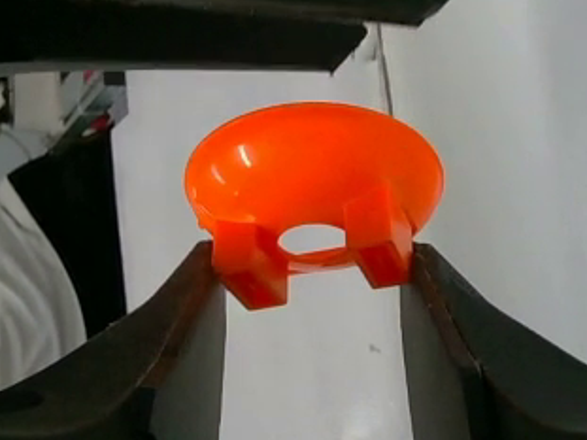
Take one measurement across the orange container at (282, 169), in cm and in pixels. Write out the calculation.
Real size ≈ 4.3 cm
Edge pixels: (198, 219), (442, 177)
Size in the image = √((442 − 198)² + (219 − 177)²) = 248 px
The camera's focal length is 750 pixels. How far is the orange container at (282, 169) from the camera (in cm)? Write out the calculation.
Depth = focal length × real size ÷ size in the image = 750 × 4.3 ÷ 248 = 13.0 cm
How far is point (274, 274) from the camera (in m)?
0.129
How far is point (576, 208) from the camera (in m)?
0.293
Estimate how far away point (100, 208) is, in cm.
103.3
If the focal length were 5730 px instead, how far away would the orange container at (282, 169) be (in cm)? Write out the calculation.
Depth = focal length × real size ÷ size in the image = 5730 × 4.3 ÷ 248 = 99.4 cm
